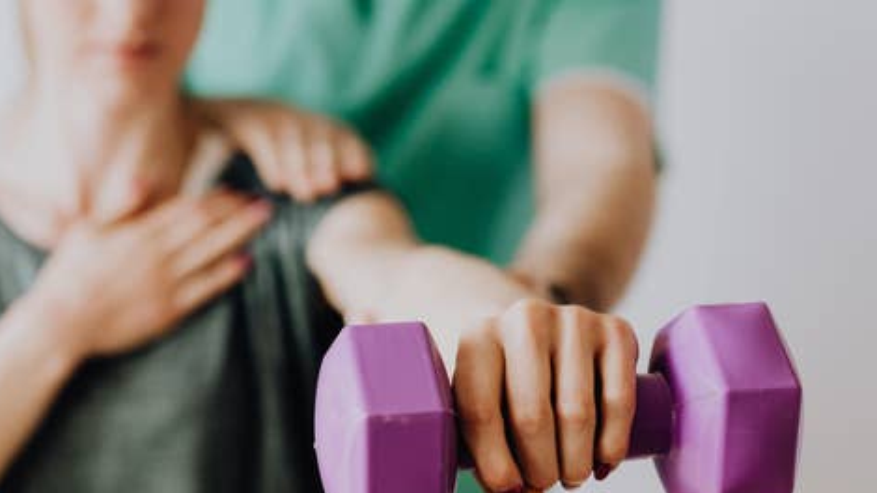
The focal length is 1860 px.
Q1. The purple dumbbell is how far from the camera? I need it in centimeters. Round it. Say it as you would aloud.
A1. Seventy-three centimetres.

